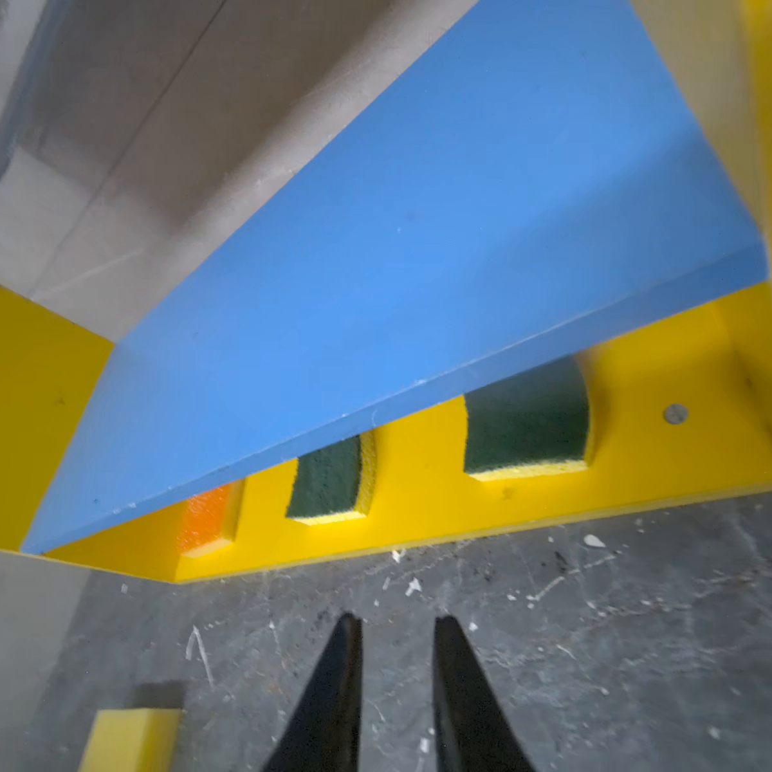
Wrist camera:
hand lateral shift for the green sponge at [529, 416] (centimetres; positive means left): -7.1
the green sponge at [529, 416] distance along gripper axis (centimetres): 13.2
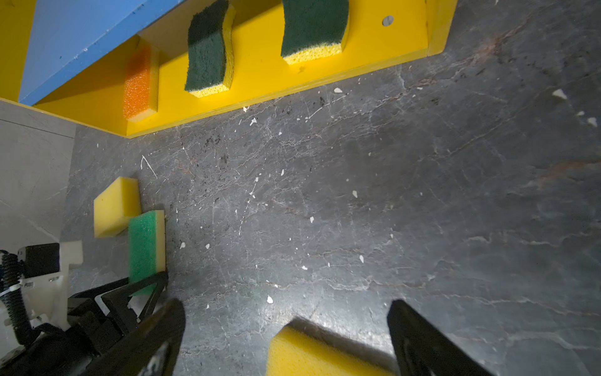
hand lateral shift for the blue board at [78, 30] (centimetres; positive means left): 19.9
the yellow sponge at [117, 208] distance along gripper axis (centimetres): 24.5
